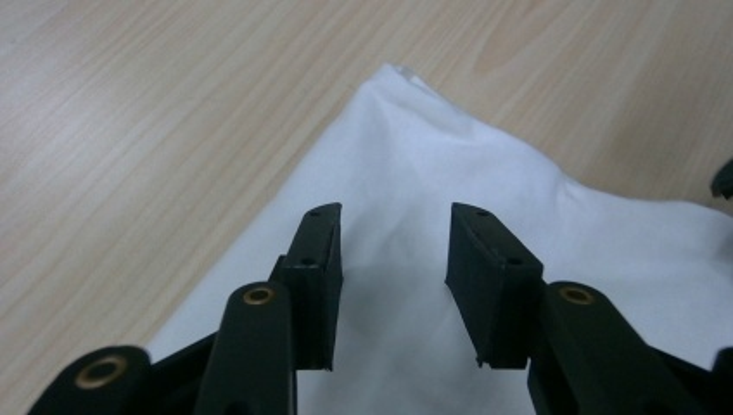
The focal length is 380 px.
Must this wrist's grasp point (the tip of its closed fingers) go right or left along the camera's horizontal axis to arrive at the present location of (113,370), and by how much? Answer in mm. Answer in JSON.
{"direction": "left", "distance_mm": 47}

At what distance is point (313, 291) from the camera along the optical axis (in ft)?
0.240

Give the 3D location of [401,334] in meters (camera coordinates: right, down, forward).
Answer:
(0.011, 0.040, 0.118)

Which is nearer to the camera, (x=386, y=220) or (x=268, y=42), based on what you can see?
(x=386, y=220)

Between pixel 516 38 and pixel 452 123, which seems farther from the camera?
pixel 516 38

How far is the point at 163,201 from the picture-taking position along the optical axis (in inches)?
6.93

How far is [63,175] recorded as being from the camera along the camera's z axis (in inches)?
7.36

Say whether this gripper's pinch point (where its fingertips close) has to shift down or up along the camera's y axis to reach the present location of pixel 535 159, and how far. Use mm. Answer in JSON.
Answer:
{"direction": "up", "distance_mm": 29}

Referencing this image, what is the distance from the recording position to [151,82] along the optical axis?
0.674 ft

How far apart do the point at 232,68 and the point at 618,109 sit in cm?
19.8

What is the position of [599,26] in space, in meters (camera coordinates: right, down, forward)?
(0.124, -0.097, 0.198)

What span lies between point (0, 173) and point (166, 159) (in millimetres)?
88

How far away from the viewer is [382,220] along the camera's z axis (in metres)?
0.140

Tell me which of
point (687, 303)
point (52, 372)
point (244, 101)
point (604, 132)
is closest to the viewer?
point (687, 303)

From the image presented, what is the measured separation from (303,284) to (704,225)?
177 millimetres

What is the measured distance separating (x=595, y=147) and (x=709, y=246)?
0.195 feet

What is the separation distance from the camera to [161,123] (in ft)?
0.637

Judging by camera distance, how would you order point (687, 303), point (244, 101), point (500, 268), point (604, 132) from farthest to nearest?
point (244, 101), point (604, 132), point (687, 303), point (500, 268)

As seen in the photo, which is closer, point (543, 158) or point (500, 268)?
point (500, 268)

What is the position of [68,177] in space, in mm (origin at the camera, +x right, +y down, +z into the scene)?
(-149, -15, 186)

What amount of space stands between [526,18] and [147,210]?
21.8 cm

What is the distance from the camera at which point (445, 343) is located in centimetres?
11.7

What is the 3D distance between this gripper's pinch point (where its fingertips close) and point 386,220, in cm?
2.7

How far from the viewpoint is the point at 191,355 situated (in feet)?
0.208

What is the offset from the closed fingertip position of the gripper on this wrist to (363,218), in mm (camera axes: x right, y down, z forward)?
(-11, -3, 30)

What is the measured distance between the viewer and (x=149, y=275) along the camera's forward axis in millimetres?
162

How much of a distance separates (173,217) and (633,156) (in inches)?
8.37
